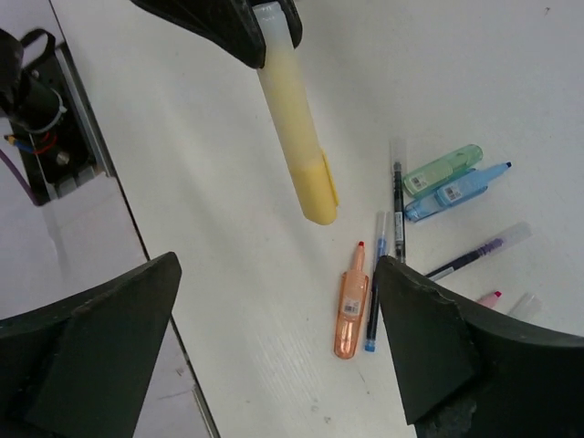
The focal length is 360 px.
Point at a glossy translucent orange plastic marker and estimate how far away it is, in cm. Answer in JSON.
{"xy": [356, 282], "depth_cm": 35.6}
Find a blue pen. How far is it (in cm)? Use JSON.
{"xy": [471, 184], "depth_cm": 35.5}
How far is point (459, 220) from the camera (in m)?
0.361
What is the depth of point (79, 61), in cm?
50.9
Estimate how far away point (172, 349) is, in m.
0.388
